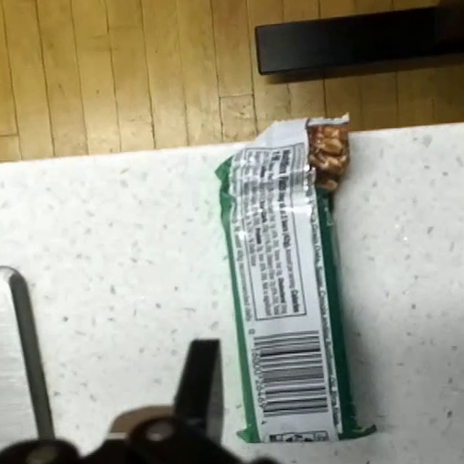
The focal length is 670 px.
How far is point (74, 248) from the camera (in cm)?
27.5
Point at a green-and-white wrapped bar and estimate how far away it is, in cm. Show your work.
Pixel: (284, 305)
Edge pixels: (278, 122), (307, 442)
Span in pixels = √((307 - 278)² + (442 - 122)²) = 321 px
Actual span ≈ 12.3 cm
Distance from the camera = focal length · actual span / span in pixels = 670 · 12.3 / 321 = 25.7 cm
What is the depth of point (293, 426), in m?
0.255
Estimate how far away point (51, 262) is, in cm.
27.6
